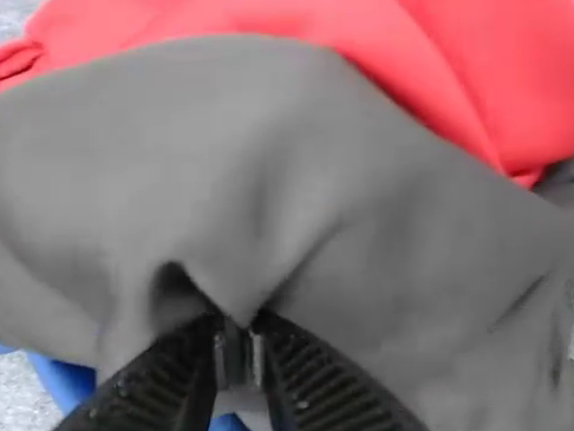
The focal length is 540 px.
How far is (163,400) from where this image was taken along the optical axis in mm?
106

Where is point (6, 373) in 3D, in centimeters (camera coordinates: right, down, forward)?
(-11.9, 6.7, 22.5)

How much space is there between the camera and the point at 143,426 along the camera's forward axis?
0.099 meters

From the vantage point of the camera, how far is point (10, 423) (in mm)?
231

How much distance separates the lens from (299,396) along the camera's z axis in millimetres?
107

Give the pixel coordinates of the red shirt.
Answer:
(380,32)

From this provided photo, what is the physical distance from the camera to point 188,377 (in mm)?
114

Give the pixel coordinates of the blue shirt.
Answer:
(63, 379)

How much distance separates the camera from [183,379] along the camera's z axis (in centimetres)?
11.3

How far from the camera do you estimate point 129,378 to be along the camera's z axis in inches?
4.31

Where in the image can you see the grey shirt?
(263,172)

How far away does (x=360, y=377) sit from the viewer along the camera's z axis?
0.110 metres
